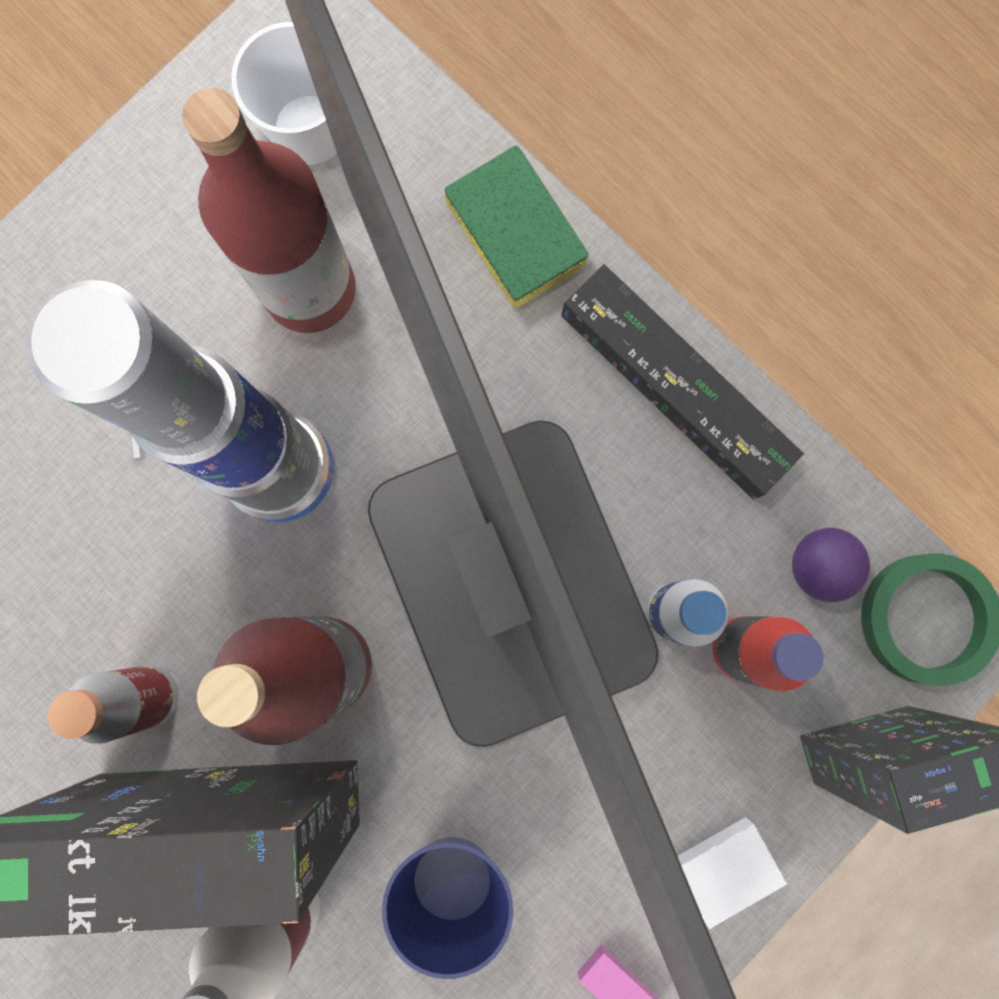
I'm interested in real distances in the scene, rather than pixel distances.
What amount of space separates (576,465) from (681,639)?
165mm

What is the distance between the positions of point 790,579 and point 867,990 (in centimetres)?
52.1

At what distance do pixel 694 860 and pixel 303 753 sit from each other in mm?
305

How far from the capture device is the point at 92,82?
1.85 m

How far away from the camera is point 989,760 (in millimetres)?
642

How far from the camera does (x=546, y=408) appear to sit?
0.85 metres

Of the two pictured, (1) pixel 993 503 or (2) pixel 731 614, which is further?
(1) pixel 993 503

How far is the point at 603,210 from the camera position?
182.9 centimetres

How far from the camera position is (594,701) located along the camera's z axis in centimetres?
36.4

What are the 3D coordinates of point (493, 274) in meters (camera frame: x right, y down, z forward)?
(-0.005, -0.180, 0.858)

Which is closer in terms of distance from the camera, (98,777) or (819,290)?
(98,777)

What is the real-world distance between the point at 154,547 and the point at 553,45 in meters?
1.36

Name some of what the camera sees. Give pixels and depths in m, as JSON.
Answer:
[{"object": "monitor", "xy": [578, 534], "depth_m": 0.835}, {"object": "bottle", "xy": [767, 652], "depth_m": 0.707}]

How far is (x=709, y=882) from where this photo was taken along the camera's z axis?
31.13 inches

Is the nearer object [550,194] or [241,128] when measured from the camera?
[241,128]

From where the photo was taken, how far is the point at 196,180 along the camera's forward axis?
0.87 metres

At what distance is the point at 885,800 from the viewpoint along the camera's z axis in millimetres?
662

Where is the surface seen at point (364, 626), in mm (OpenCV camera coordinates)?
(-105, 99, 836)
